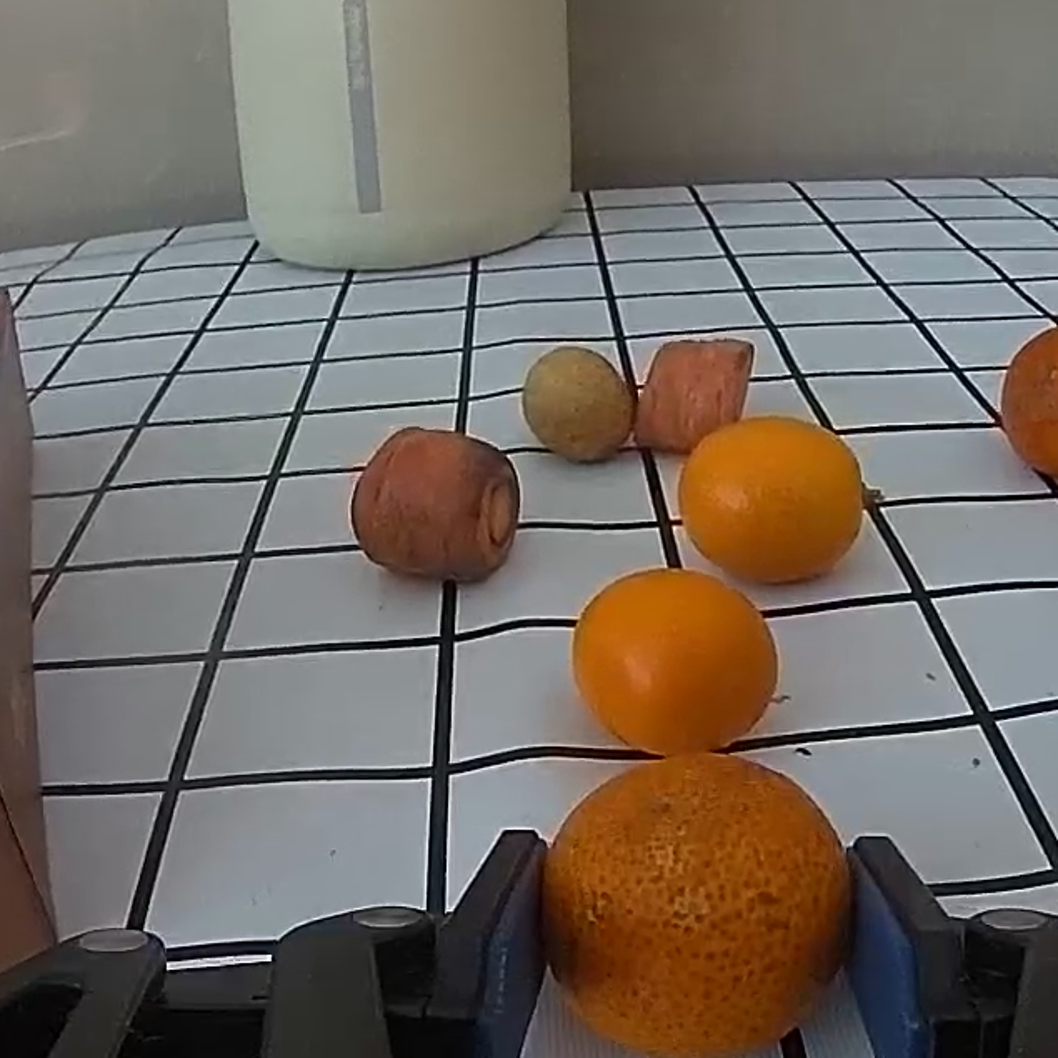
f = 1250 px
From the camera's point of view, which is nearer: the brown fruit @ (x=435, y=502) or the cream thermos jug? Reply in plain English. The brown fruit is closest.
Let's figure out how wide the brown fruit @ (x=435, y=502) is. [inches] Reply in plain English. About 1.3 inches.
